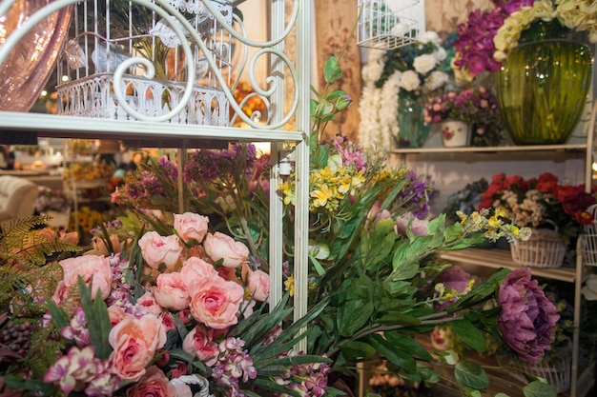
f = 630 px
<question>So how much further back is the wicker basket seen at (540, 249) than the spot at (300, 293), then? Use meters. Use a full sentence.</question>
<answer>From the viewpoint, the wicker basket seen at (540, 249) is farther than the spot at (300, 293) by approximately 0.74 m.</answer>
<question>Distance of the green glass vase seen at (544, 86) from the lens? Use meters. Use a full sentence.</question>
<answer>The camera sees the green glass vase seen at (544, 86) at a depth of 1.78 m.</answer>
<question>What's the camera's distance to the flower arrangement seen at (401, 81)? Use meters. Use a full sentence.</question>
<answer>The z-distance from the camera to the flower arrangement seen at (401, 81) is 2.15 m.</answer>
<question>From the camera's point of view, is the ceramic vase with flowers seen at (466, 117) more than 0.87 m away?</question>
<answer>yes</answer>
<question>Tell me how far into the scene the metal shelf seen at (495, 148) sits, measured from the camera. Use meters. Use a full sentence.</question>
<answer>The camera depth at the metal shelf seen at (495, 148) is 1.95 m.</answer>
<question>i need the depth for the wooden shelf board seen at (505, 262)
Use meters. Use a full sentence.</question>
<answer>From where the picture was taken, the wooden shelf board seen at (505, 262) is about 1.88 m away.</answer>
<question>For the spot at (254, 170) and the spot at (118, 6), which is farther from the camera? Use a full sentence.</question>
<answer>From the camera's viewpoint, the farther of the spot at (254, 170) and the spot at (118, 6) is the spot at (254, 170).</answer>
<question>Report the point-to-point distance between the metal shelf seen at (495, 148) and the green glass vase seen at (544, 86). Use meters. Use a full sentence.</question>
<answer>The Euclidean distance from the metal shelf seen at (495, 148) to the green glass vase seen at (544, 86) measures 0.25 m.</answer>
